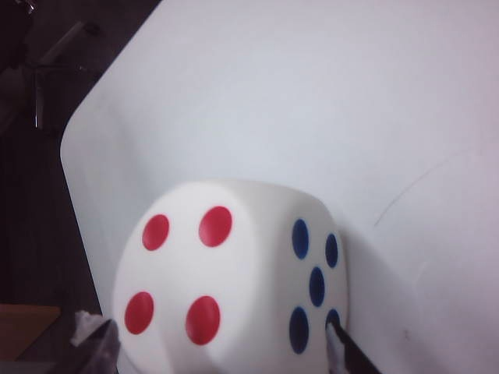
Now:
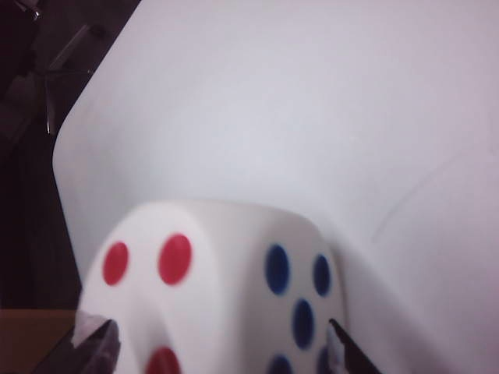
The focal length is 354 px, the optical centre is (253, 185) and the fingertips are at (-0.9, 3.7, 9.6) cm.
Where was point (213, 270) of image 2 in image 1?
[251, 234]
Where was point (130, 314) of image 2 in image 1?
[170, 272]
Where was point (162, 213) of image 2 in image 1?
[202, 189]
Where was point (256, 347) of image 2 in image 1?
[283, 297]
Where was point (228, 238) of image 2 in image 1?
[264, 210]
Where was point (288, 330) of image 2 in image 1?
[306, 289]
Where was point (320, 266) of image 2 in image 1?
[330, 242]
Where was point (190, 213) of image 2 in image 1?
[229, 189]
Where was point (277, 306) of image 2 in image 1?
[300, 269]
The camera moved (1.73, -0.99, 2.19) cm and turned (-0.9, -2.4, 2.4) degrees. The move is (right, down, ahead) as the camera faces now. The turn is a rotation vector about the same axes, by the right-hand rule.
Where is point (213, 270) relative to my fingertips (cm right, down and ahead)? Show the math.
In image 1: (251, 234)
Lens distortion: small
With the camera's turn undone = (251, 234) rotated by (0.9, 2.4, -2.4) degrees = (268, 228)
Shift in x = 268 - 213 = 55 px
Pixels from centre = 268 - 253 = 15 px
Depth = (focal length * move right - pixels from centre * move ahead) / shift = (354 * 1.73 - 15 * 2.19) / 55 = (612.42 - 32.85) / 55 = 579.57 / 55 = 10.5 cm
Right of the camera = (x - centre x) * depth / focal length = (213 - 253) * 10.5 / 354 = -1.2 cm
Down from the camera = (y - centre y) * depth / focal length = (270 - 185) * 10.5 / 354 = 2.5 cm
Offset = (right, down, depth) - fingertips = (-1.2, 2.5, 10.5) - (-0.9, 3.7, 9.6) = (-0.3, -1.2, 0.9) cm
Would the fingertips close on that exact spot? maybe
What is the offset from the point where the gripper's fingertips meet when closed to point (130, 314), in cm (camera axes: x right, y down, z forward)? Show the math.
In image 1: (170, 272)
Lens distortion: small
With the camera's turn undone = (170, 272) rotated by (0.9, 2.4, -2.4) degrees = (189, 268)
Shift in x = 189 - 130 = 59 px
Pixels from centre = 189 - 253 = -64 px
Depth = (focal length * move right - pixels from centre * move ahead) / shift = (354 * 1.73 - (-64) * 2.19) / 59 = (612.42 - (-140.16)) / 59 = 752.58 / 59 = 12.8 cm
Right of the camera = (x - centre x) * depth / focal length = (130 - 253) * 12.8 / 354 = -4.4 cm
Down from the camera = (y - centre y) * depth / focal length = (314 - 185) * 12.8 / 354 = 4.7 cm
Offset = (right, down, depth) - fingertips = (-4.4, 4.7, 12.8) - (-0.9, 3.7, 9.6) = (-3.5, 1.0, 3.2) cm
Would the fingertips close on that exact spot? no
